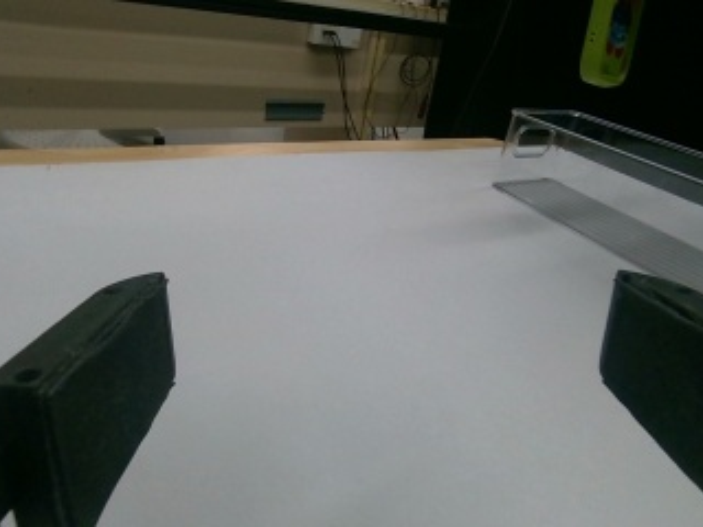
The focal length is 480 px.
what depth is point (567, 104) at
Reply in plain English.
The camera is separated from point (567, 104) by 1.212 m.

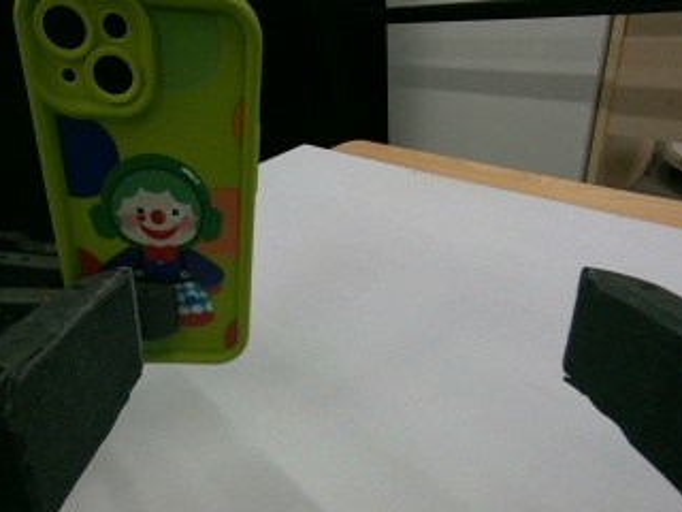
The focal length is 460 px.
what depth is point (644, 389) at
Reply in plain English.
The camera is separated from point (644, 389) by 0.080 m.

